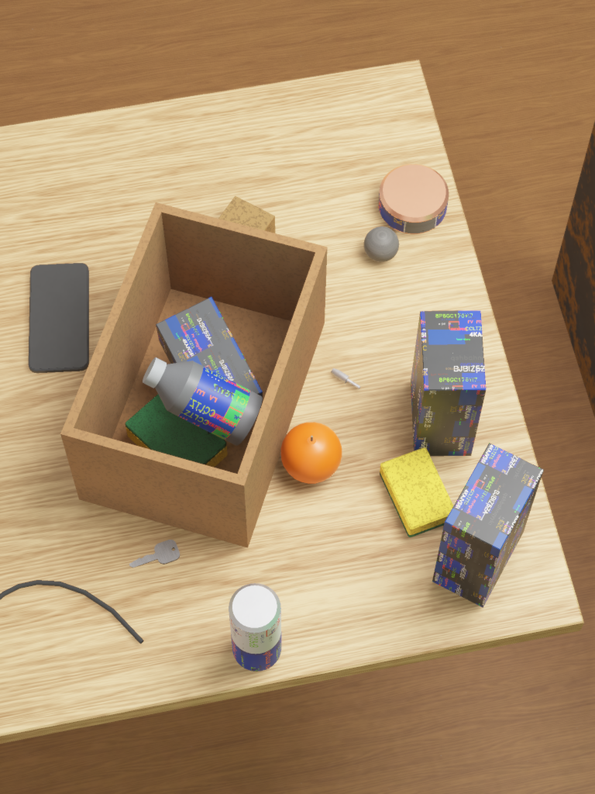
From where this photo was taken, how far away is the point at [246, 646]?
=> 1.72 metres
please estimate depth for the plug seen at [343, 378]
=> 1.94 metres
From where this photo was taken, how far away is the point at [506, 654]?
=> 2.49 metres
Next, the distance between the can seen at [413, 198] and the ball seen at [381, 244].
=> 0.08 metres
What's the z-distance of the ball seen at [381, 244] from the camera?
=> 1.99 metres
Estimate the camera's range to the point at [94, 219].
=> 2.05 metres
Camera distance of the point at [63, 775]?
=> 2.41 metres
